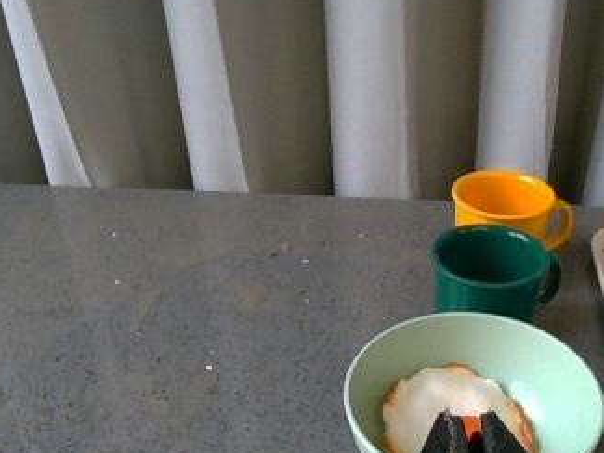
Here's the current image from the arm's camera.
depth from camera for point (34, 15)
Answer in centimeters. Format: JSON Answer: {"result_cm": 61.4}
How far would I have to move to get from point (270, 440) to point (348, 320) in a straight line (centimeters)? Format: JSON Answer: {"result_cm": 12.4}
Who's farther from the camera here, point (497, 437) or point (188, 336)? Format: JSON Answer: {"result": "point (188, 336)"}
